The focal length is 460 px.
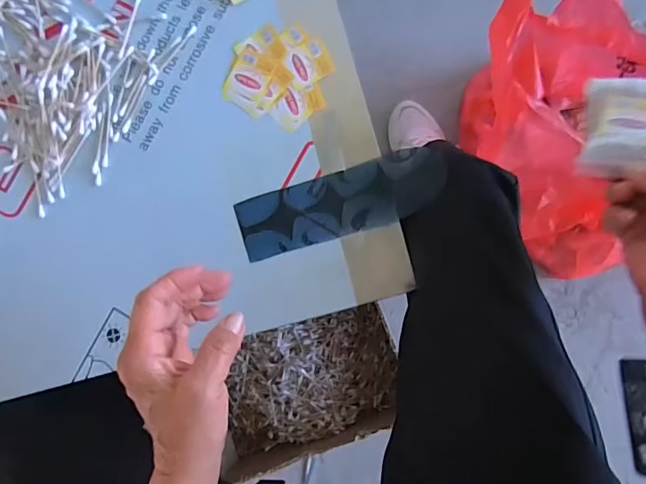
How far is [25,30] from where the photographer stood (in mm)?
479

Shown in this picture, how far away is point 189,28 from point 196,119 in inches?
3.57

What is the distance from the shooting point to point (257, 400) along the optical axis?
814 millimetres

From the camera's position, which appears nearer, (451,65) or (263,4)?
(263,4)

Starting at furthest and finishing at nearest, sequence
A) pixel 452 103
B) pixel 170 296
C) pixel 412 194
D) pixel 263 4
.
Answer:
pixel 452 103, pixel 263 4, pixel 412 194, pixel 170 296

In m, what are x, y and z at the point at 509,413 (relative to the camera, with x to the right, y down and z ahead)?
(0.156, 0.144, 0.380)

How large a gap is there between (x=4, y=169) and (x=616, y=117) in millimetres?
558

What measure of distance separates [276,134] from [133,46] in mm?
168

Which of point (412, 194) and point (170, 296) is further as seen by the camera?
point (412, 194)

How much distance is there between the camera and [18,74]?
478 mm

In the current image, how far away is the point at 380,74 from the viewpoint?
37.27 inches

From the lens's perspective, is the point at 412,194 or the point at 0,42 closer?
the point at 412,194

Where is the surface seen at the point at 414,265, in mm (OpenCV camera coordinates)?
(83, 22, 418)

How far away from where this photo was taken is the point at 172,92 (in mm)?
465

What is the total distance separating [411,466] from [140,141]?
0.395 meters

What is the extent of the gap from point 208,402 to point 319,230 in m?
0.204

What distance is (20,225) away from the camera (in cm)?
46.9

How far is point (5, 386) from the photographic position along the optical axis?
62.1cm

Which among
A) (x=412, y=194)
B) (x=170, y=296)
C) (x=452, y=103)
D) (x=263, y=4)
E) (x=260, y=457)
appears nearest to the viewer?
(x=170, y=296)

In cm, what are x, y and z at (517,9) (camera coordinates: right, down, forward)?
(25.3, -30.0, 61.6)

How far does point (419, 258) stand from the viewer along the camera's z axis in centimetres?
41.6

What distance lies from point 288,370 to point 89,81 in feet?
1.726

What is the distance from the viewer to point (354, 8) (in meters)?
0.948
